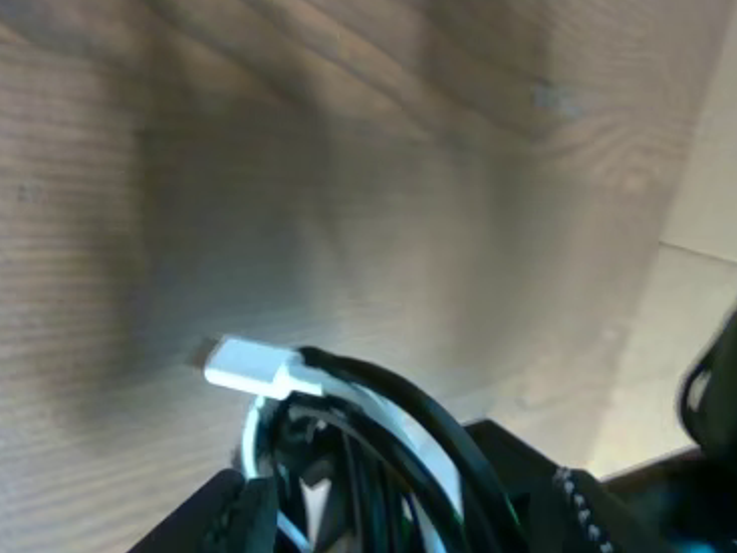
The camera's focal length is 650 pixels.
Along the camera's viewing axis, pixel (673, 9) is 59.8 cm out.
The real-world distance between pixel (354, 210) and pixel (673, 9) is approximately 48.2 cm.
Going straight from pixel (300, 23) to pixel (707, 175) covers 77.6 cm.
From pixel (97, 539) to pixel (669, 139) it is 72.0 cm.
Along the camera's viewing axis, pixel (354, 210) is 29.0 cm out.
